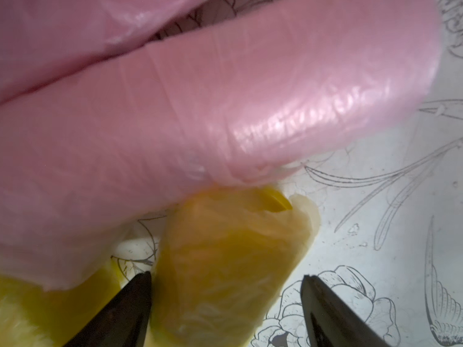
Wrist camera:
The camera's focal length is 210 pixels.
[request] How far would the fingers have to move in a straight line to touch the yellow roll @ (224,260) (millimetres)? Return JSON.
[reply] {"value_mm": 37}
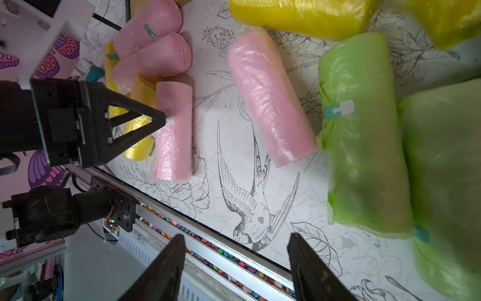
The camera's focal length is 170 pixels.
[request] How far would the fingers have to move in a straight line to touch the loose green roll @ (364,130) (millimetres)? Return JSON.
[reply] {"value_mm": 120}
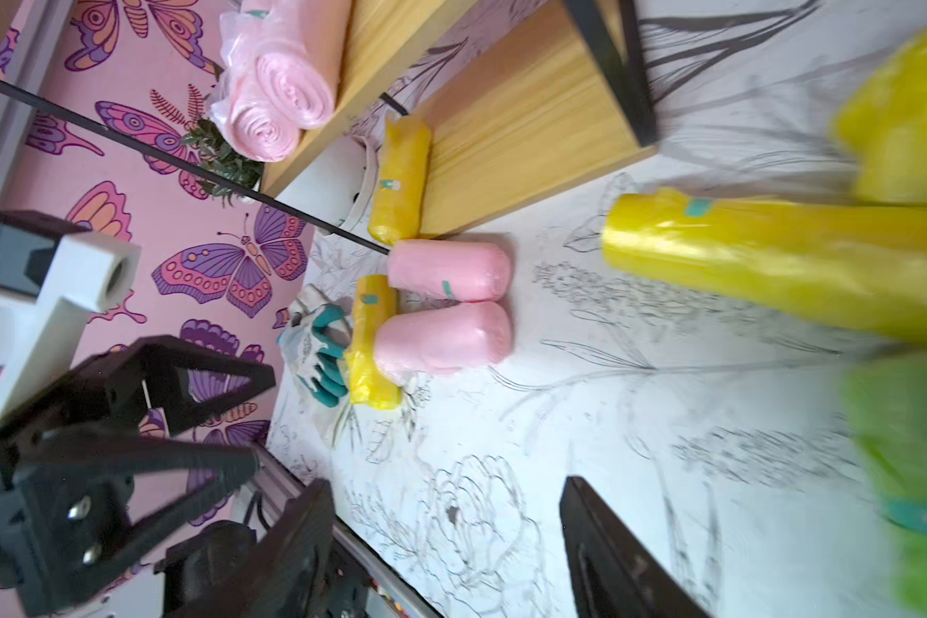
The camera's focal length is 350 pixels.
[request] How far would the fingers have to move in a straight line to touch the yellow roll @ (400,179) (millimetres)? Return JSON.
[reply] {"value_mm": 351}
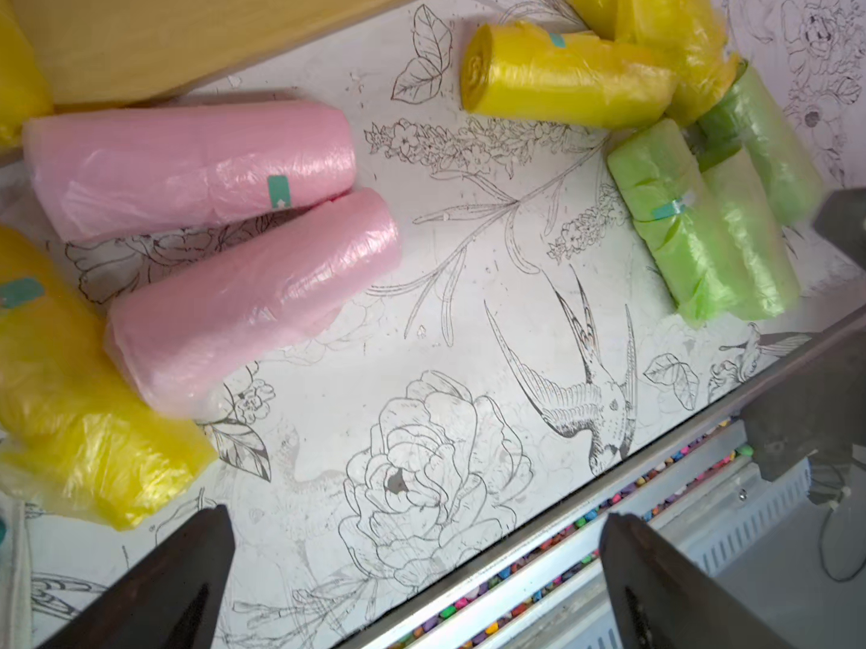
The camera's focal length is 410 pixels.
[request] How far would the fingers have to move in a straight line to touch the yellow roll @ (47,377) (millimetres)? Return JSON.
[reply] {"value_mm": 174}
